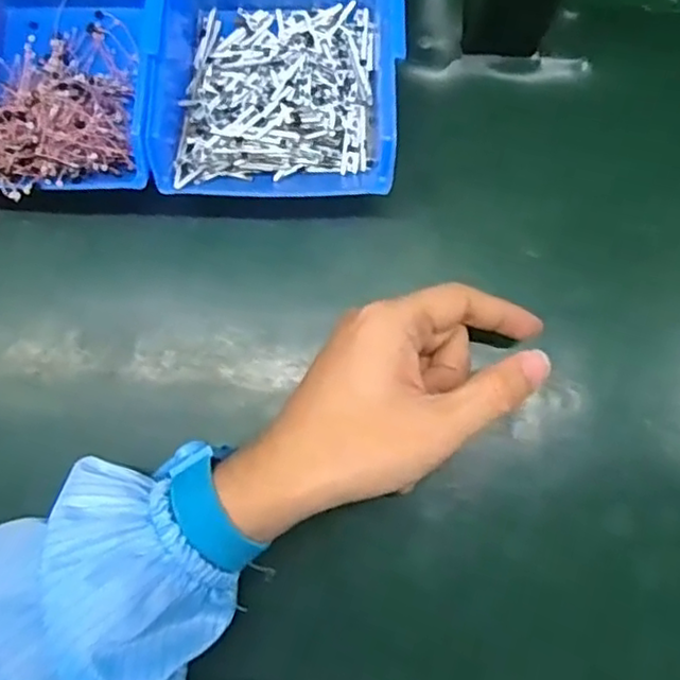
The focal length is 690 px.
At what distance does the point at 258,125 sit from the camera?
1.207 feet

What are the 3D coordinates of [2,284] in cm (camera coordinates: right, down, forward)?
(-19.5, -3.3, 38.3)

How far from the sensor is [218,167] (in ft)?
1.184

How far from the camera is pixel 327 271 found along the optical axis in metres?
0.370

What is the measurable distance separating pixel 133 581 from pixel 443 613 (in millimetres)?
151

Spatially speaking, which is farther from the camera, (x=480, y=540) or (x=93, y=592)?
(x=480, y=540)

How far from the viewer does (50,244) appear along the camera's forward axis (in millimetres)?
376

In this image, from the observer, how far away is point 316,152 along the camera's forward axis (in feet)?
1.215

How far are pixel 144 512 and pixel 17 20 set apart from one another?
0.300 metres

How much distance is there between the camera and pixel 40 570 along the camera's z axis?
281 mm

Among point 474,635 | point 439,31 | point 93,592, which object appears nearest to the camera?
point 93,592

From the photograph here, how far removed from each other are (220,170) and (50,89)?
101 millimetres

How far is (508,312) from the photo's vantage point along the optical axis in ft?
1.111

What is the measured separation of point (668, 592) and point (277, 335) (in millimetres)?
226

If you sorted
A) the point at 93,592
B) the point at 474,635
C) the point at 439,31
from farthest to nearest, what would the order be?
the point at 439,31
the point at 474,635
the point at 93,592

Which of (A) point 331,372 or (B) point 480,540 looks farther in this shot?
(B) point 480,540

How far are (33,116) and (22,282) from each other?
9.6 cm

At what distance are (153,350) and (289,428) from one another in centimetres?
10.8

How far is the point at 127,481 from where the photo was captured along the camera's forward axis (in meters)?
0.316

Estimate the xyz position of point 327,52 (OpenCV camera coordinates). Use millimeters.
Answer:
(-8, -169, 381)

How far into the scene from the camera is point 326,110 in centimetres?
37.2

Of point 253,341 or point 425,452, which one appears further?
point 253,341

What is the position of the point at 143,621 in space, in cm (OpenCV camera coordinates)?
(-7.9, 10.9, 28.5)
